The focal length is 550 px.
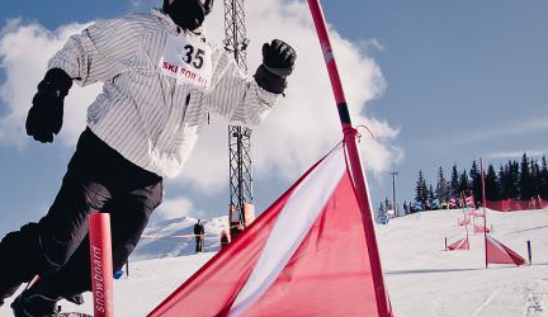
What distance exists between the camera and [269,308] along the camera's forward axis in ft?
7.95

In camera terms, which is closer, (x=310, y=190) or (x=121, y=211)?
(x=310, y=190)

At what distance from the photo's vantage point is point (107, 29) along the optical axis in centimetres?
314

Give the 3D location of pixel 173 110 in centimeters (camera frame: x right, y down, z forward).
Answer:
(-60, -28, 321)

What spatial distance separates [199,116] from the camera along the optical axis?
3.40m

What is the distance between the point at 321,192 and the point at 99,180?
4.18ft

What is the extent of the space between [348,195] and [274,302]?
638mm

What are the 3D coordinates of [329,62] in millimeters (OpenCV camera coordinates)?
(262, -470, 2688)

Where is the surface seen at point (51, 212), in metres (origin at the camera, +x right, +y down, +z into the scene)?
(-1.24, 0.30, 3.02)

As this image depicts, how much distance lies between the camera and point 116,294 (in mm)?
7455

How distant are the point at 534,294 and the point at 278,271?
1868 millimetres

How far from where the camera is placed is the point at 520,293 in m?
3.63

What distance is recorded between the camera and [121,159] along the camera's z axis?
3.12m

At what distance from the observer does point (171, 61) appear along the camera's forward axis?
3.20 meters

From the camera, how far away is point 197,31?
3.49 metres

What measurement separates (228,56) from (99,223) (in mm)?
1368

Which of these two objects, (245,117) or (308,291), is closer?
(308,291)

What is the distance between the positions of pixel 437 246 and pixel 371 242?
17.4m

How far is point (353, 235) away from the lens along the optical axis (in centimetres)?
263

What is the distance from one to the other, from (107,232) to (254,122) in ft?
3.89

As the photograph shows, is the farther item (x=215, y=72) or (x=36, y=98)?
(x=215, y=72)
